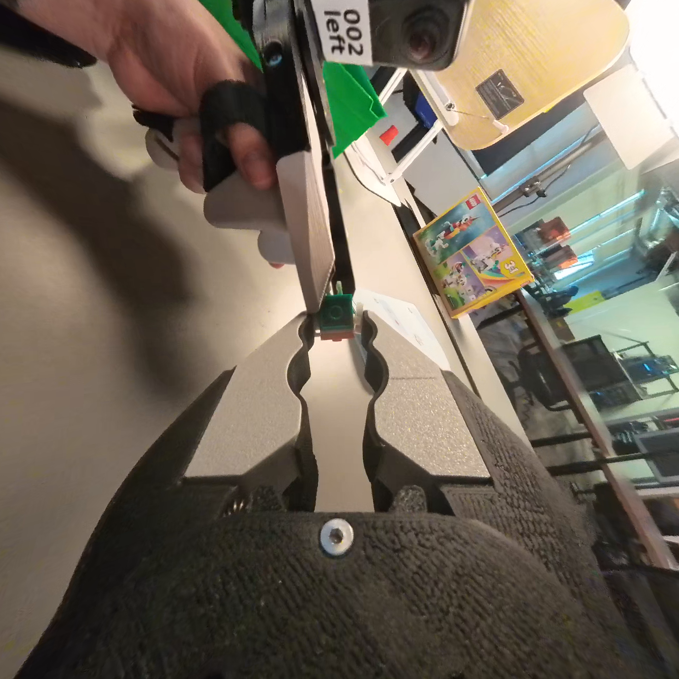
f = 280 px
The actual distance between the lego box located at (474, 253) and point (676, 463) is close to 1.821 m.
In this image, the depth of point (450, 417) is roughly 0.078 m.
Ranking point (196, 372) and the lego box located at (474, 253) by depth, the farther comes out as the lego box located at (474, 253).
